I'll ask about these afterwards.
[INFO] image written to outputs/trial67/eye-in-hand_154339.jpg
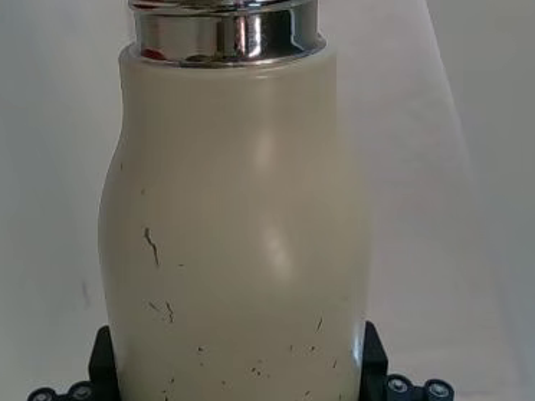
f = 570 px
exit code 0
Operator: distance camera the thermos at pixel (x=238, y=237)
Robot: 4.7 inches
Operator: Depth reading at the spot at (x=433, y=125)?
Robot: 22.3 inches
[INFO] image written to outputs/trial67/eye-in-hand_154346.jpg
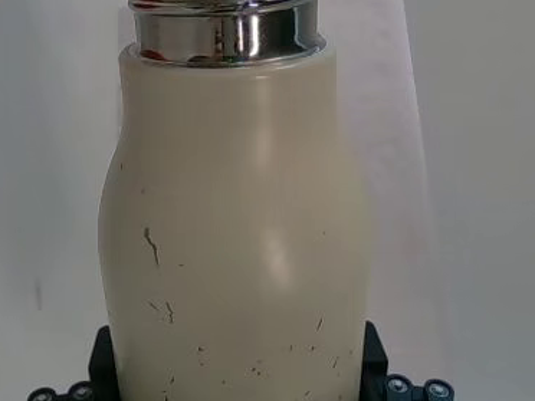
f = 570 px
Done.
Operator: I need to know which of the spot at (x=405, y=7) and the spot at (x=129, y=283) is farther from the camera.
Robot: the spot at (x=405, y=7)
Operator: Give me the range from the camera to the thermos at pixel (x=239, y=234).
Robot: 4.7 inches
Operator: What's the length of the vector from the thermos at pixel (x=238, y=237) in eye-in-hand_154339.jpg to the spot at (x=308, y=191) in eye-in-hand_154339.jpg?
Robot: 0.7 inches
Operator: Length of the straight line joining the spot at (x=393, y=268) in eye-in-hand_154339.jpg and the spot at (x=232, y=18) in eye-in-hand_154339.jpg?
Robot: 18.4 inches
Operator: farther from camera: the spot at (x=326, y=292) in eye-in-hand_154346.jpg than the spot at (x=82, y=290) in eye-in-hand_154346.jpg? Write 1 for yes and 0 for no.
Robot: 0
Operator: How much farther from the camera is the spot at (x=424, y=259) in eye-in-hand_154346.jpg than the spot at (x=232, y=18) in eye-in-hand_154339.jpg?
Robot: 18.0 inches
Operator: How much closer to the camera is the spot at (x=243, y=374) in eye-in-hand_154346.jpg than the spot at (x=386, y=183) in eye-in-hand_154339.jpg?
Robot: 16.8 inches
